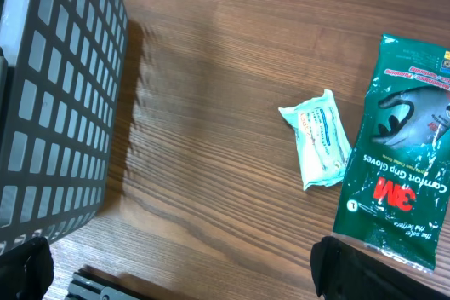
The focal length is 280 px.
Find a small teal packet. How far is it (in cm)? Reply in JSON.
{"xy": [324, 149], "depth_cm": 35.7}
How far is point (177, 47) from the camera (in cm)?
44.1
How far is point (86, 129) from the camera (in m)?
0.294
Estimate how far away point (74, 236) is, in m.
0.414
